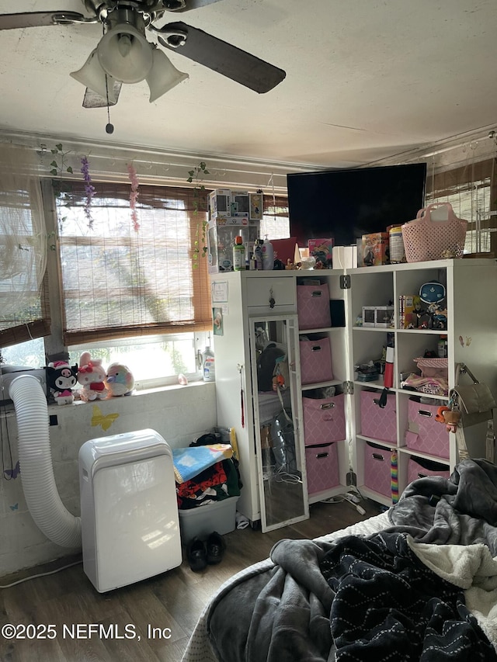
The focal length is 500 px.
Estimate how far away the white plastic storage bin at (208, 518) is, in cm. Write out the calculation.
Edges: (180, 528), (236, 514)
True size ≈ 35.0 cm
Size in the image = √((236 - 180)² + (528 - 514)²) = 58 px
Depth = focal length · true size / size in the image = 500 · 35.0 / 58 = 301.7 cm
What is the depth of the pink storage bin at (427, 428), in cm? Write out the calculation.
Edges: (427, 402), (427, 455)
True size ≈ 31.3 cm
Size in the image = 455 - 402 = 53 px
Depth = focal length · true size / size in the image = 500 · 31.3 / 53 = 295.3 cm
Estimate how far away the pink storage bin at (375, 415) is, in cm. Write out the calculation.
Edges: (379, 391), (379, 441)
True size ≈ 32.6 cm
Size in the image = 441 - 391 = 50 px
Depth = focal length · true size / size in the image = 500 · 32.6 / 50 = 326.0 cm
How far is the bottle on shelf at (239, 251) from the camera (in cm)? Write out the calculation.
Edges: (238, 235), (239, 270)
True size ≈ 21.6 cm
Size in the image = √((239 - 238)² + (270 - 235)²) = 35 px
Depth = focal length · true size / size in the image = 500 · 21.6 / 35 = 308.6 cm
